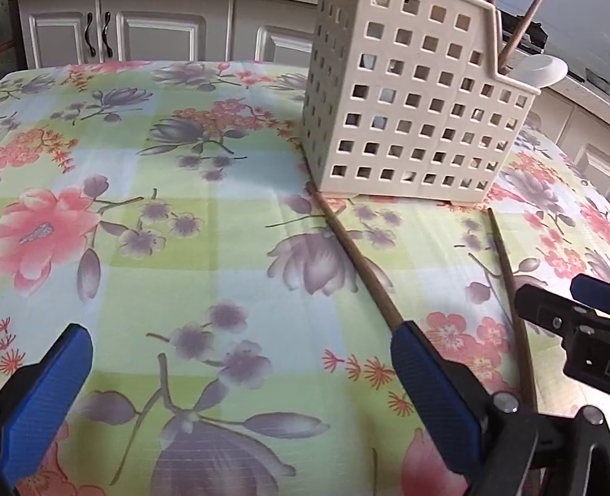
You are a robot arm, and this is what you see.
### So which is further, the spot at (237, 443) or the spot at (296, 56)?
spot at (296, 56)

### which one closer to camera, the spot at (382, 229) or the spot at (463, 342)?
spot at (463, 342)

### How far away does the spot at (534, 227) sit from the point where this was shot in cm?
27.8

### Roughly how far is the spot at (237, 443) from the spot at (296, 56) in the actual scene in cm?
72.3

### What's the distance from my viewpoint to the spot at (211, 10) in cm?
63.9

